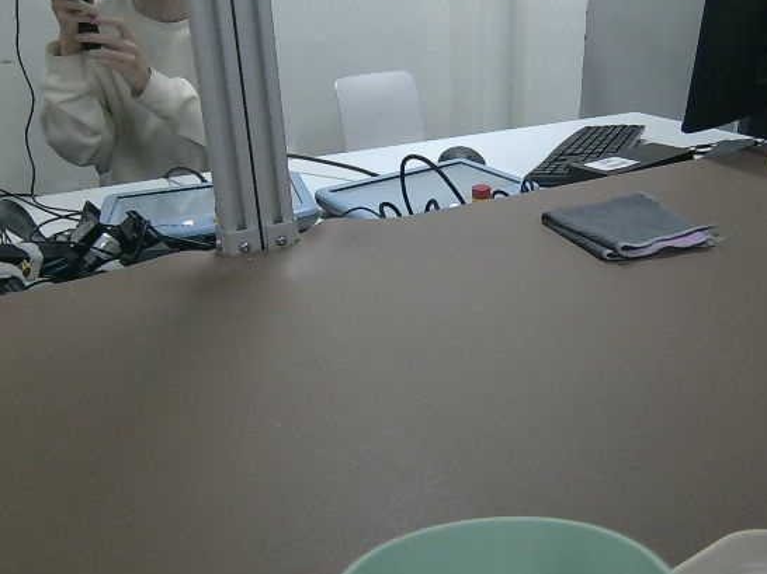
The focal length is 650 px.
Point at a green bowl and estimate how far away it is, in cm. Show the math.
Position in the image: (492, 560)
Edge pixels: (356, 562), (662, 562)
Apparent span = 662 − 356 = 306 px
Physical span ≈ 8.8 cm
Depth = focal length × physical span / apparent span = 650 × 8.8 / 306 = 18.7 cm
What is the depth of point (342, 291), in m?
0.519
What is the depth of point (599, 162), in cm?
102.8
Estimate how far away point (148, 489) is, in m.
0.319
